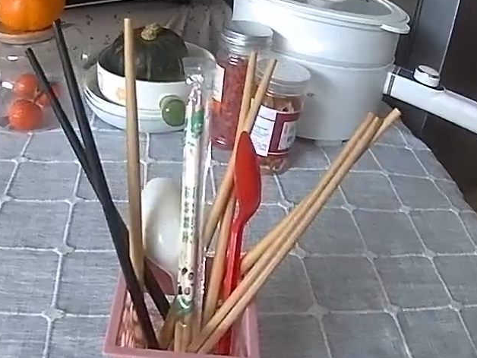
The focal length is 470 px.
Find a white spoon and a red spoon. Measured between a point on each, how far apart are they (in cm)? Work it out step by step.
White spoon: at (162, 223), depth ≈ 25.7 cm
Red spoon: at (242, 200), depth ≈ 23.7 cm
Offset across the image ≈ 4.3 cm
Depth offset = 25.7 − 23.7 = 2.0 cm
Total distance = √(offset across the image² + depth offset²) = √(4.3² + 2.0²) = 4.7 cm
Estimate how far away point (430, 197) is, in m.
0.495
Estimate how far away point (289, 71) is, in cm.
44.7
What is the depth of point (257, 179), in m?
0.241
